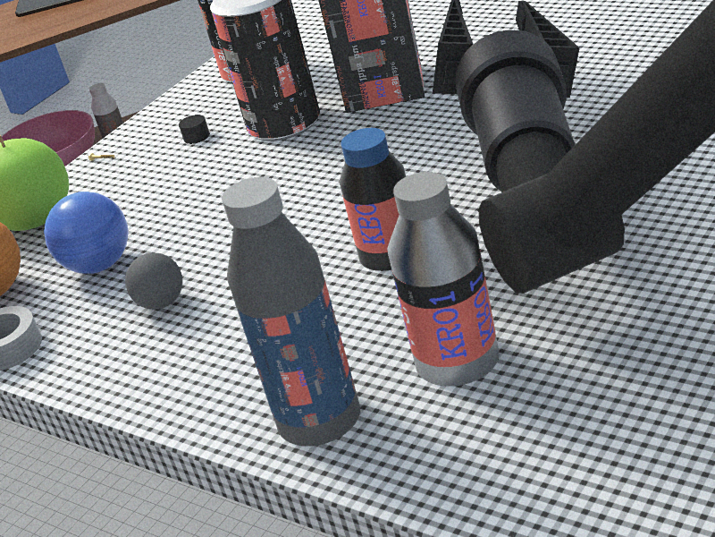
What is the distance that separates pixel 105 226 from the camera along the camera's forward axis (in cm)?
87.0

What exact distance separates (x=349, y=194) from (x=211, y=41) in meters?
0.385

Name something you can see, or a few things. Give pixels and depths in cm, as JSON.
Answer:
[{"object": "bottle", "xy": [288, 318], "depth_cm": 64.0}, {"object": "can", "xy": [267, 66], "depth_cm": 97.7}]

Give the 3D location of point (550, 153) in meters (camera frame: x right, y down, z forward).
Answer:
(0.119, -0.071, 0.737)

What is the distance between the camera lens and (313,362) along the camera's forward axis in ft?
2.166

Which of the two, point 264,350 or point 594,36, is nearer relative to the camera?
point 264,350

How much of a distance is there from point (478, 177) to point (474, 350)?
23.4cm

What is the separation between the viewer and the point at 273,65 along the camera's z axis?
97.7cm

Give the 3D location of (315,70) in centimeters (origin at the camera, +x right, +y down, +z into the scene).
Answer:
(-4.0, -18.6, 112.2)

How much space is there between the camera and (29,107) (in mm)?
3244

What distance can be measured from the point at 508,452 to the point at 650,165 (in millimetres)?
173

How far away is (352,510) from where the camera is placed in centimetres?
64.4

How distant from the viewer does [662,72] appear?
0.568 m

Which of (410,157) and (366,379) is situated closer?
(366,379)

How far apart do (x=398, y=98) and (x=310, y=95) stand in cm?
7.6

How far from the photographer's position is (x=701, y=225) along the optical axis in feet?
2.586

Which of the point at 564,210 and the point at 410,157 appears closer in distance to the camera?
the point at 564,210

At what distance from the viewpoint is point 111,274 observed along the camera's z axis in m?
0.897
